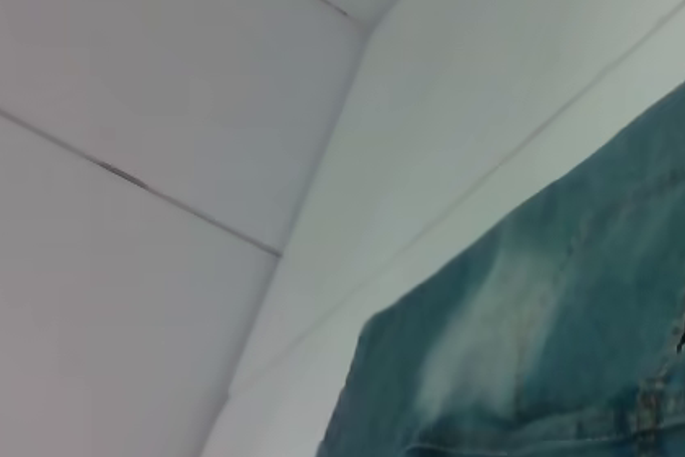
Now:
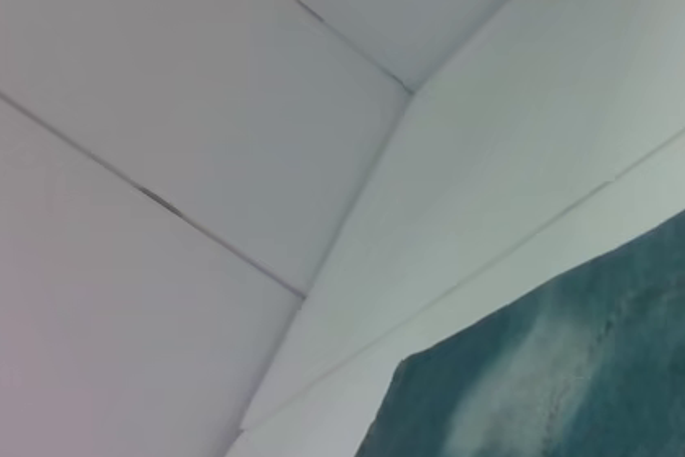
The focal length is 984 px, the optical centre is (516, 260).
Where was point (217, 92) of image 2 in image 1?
[163, 52]
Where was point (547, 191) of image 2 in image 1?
[506, 117]
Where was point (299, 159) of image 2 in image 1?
[259, 114]
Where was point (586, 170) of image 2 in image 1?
[544, 88]
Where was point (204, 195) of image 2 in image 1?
[162, 162]
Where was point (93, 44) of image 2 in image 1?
[25, 15]
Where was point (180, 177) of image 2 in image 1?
[133, 146]
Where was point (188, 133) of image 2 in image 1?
[137, 98]
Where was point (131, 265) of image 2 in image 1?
[92, 243]
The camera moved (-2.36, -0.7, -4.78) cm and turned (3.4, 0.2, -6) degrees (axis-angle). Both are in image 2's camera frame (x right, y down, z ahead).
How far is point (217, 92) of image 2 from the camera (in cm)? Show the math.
Same point in image 1: (163, 52)
Lens distortion: small
With the camera's turn undone = (163, 52) rotated by (-3.4, -0.2, 6) degrees = (184, 77)
Parallax in x = 184 - 217 = -33 px
Pixels from centre = 184 - 516 = -332 px
Depth = (focal length * move right - pixels from centre * move ahead) / parallax = (984 * (-2.36) - (-332) * (-4.78)) / (-33) = (-2322.24 - 1586.96) / (-33) = -3909.2 / (-33) = 118.5 cm
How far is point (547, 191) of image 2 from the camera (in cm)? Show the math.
Same point in image 1: (506, 117)
Lens distortion: small
With the camera's turn undone = (506, 117) rotated by (-3.4, -0.2, 6) degrees = (515, 176)
Parallax in x = 515 - 547 = -32 px
Pixels from centre = 515 - 516 = -1 px
Depth = (focal length * move right - pixels from centre * move ahead) / parallax = (984 * (-2.36) - (-1) * (-4.78)) / (-32) = (-2322.24 - 4.78) / (-32) = -2327.02 / (-32) = 72.7 cm
